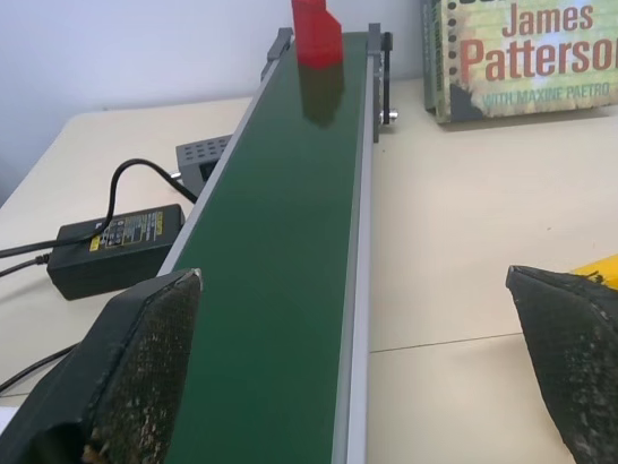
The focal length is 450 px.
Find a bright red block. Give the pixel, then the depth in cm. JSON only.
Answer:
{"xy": [316, 27], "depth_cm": 40.2}

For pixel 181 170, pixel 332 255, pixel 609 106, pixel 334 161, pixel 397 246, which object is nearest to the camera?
pixel 332 255

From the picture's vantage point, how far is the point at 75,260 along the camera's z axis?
0.986ft

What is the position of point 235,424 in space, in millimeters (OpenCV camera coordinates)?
(-24, 63, 143)

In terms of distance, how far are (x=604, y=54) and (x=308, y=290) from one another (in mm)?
409

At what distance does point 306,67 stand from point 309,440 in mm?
356

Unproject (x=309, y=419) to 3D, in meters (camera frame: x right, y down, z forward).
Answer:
(0.000, 0.061, 0.143)

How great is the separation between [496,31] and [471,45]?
1.02 inches

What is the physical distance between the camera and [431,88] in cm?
45.8

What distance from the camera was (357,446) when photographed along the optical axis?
5.28 inches

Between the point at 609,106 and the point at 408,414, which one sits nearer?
the point at 408,414

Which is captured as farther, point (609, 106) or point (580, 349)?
point (609, 106)

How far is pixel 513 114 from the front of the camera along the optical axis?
0.458 meters

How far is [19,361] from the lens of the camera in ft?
0.906

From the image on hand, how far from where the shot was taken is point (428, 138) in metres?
0.438

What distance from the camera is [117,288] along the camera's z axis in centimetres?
31.7

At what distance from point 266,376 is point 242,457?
2.9 centimetres

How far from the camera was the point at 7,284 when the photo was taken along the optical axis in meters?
0.336

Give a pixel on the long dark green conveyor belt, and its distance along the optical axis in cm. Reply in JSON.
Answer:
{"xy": [286, 263], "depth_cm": 20.3}
